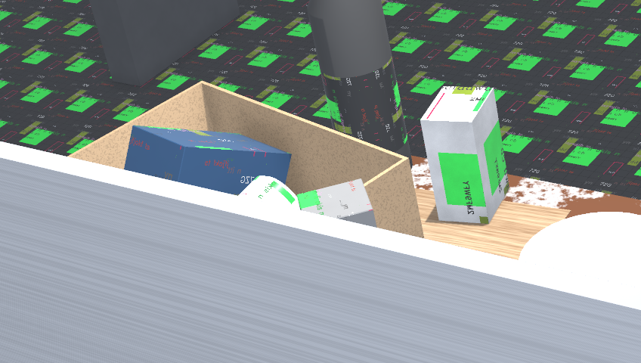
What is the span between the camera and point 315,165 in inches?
76.88

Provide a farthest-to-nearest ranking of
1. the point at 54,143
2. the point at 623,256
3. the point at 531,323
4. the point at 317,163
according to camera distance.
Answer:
1. the point at 54,143
2. the point at 317,163
3. the point at 623,256
4. the point at 531,323

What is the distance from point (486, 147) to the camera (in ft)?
6.094

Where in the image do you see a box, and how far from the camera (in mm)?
[204, 158], 1881 mm

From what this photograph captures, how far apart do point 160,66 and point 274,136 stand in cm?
262.0

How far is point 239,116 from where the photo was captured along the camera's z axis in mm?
2033

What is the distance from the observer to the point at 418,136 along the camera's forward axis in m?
3.983

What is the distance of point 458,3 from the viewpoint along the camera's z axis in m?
4.587

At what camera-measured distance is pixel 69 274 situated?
1340 millimetres

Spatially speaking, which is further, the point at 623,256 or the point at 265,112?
the point at 265,112

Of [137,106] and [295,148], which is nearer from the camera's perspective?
[295,148]

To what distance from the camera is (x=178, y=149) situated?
186.5 cm

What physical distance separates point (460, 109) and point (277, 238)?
726mm

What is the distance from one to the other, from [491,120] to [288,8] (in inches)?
116.58

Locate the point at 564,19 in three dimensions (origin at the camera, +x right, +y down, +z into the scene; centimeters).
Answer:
(65.5, -43.6, 437.4)

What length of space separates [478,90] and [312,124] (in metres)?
0.200

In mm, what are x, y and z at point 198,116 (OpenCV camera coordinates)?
(-156, -83, 2078)

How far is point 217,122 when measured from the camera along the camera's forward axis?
2.085 metres
